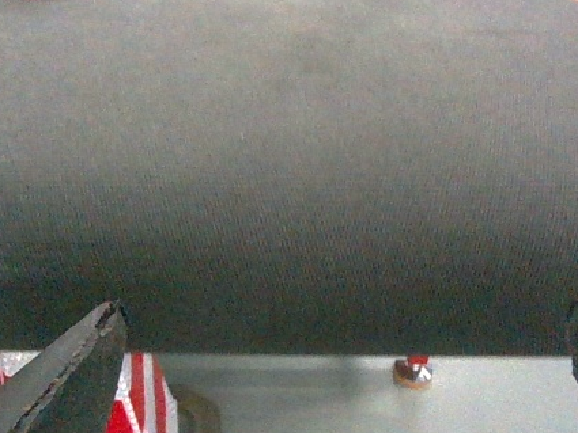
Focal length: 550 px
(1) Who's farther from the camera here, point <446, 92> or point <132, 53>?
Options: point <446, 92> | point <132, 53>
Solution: point <132, 53>
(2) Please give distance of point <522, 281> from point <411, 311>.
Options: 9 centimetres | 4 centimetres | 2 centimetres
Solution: 4 centimetres
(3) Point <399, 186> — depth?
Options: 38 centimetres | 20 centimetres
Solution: 20 centimetres
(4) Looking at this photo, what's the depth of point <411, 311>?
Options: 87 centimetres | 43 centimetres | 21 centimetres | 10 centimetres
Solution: 21 centimetres
